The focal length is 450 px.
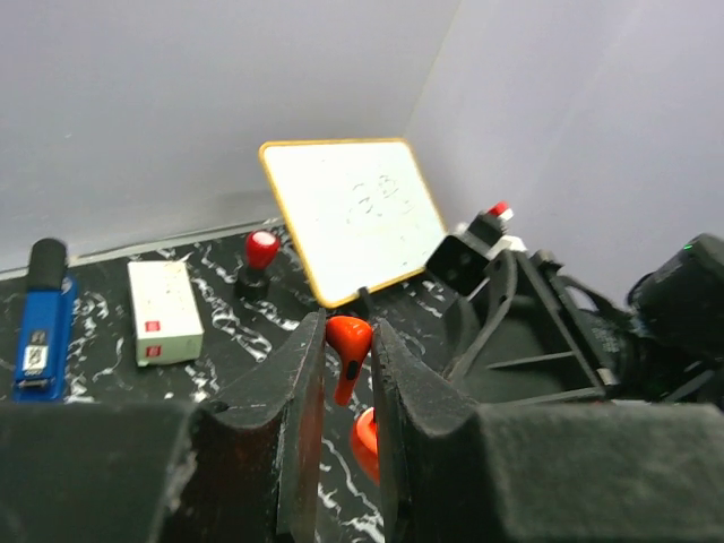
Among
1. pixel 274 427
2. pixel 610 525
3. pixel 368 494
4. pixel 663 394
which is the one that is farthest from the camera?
pixel 368 494

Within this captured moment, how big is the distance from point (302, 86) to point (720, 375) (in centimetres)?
53.5

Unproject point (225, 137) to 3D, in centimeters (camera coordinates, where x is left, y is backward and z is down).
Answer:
(16.2, -55.9, -17.3)

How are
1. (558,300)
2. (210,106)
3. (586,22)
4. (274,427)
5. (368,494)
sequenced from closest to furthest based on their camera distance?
(274,427), (558,300), (368,494), (210,106), (586,22)

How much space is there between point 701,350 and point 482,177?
1.609ft

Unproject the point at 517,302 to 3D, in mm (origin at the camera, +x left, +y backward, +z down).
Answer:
(-91, -246, 16)

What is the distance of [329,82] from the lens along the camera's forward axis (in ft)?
2.013

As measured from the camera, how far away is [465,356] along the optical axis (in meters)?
0.214

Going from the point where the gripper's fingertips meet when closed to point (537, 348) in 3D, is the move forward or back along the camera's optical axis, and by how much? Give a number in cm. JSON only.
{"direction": "forward", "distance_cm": 9.1}

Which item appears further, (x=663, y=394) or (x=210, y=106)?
(x=210, y=106)

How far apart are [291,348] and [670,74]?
0.611 meters

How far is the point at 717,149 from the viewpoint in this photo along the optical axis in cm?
49.9

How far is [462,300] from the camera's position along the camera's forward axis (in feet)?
0.988

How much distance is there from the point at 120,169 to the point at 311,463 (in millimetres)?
483

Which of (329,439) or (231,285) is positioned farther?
(231,285)

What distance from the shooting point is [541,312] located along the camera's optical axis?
24.5 cm

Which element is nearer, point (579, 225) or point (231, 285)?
point (231, 285)

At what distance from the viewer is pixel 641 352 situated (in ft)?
0.899

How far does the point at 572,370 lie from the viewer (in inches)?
8.76

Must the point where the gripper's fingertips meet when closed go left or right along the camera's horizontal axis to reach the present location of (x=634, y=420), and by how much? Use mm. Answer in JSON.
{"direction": "right", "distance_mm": 23}

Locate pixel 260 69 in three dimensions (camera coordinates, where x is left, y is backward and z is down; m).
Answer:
(0.112, -0.531, -0.246)

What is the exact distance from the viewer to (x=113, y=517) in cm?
2.9

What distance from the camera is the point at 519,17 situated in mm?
614

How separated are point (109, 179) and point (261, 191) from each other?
0.735 ft

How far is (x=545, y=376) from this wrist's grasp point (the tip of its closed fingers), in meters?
0.131

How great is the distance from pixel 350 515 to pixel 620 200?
0.507 metres

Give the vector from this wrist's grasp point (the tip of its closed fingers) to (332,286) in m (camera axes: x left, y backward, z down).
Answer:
(0.023, -0.368, -0.005)
